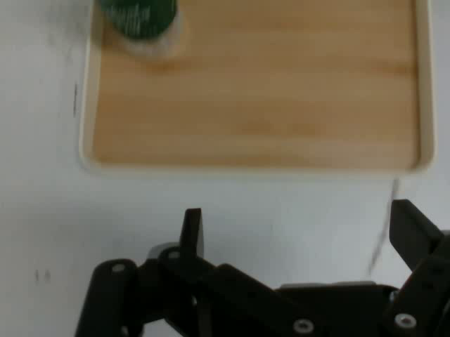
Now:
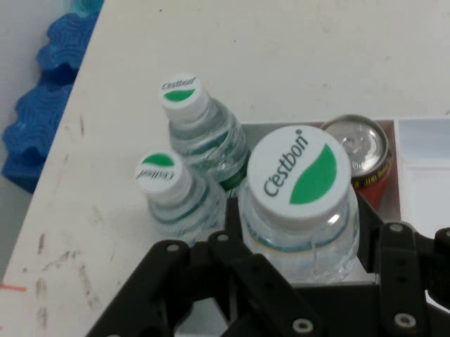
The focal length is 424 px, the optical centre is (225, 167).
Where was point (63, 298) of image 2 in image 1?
out of view
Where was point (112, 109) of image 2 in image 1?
out of view
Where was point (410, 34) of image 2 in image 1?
out of view
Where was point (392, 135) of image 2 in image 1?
out of view
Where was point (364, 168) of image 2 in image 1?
out of view
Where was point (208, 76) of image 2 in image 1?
out of view
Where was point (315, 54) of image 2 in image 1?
out of view
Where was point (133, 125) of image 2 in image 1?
out of view
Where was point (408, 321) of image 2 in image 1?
on the gripper
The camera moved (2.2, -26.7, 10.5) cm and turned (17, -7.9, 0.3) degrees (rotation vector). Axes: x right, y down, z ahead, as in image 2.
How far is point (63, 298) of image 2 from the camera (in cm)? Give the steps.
In image 1: out of view, so can't triangulate
Depth ≈ 44.7 cm
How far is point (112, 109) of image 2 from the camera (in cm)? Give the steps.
In image 1: out of view, so can't triangulate
Depth ≈ 56.2 cm
